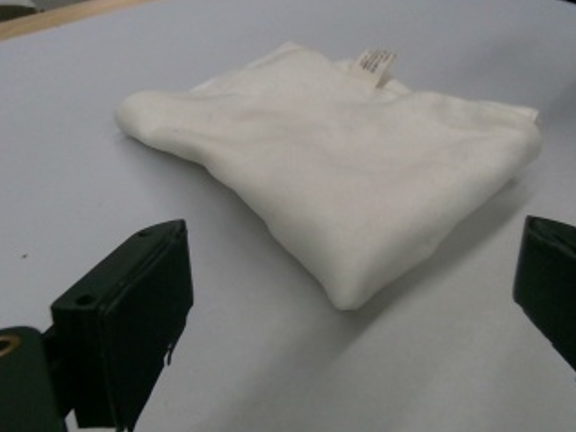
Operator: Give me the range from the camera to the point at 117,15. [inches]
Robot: 13.8 inches
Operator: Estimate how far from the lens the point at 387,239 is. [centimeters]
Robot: 14.4 centimeters
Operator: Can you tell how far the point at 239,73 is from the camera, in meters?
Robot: 0.259 meters
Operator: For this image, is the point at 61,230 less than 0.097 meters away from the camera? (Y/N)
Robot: N
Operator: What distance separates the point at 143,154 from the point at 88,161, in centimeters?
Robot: 2.9 centimeters
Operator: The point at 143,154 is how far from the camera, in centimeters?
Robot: 22.7 centimeters
